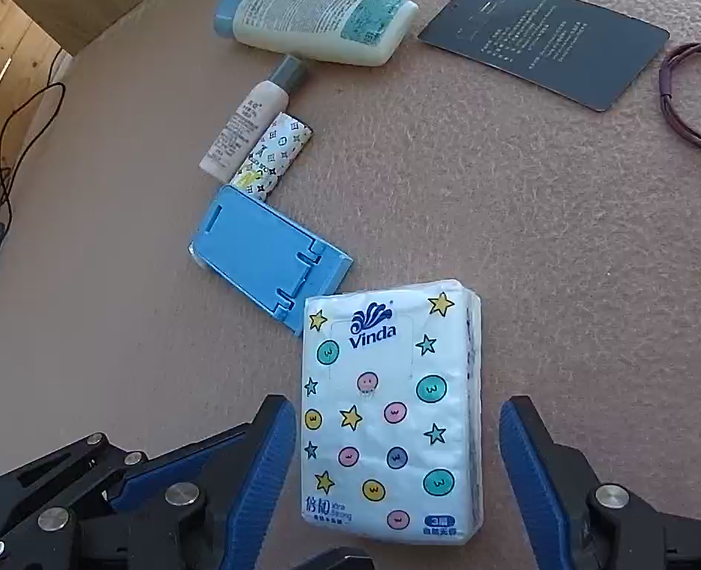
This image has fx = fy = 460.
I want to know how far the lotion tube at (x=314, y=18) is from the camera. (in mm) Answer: 192 mm
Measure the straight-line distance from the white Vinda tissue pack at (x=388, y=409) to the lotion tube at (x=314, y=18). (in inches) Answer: 7.0 in
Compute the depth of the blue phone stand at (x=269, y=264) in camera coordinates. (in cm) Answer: 18.6 cm
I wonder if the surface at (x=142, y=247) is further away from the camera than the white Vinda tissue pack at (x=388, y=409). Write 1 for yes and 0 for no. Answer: 1
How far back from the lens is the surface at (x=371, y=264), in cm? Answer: 17.0 cm
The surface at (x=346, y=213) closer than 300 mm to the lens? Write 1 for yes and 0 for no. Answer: 1
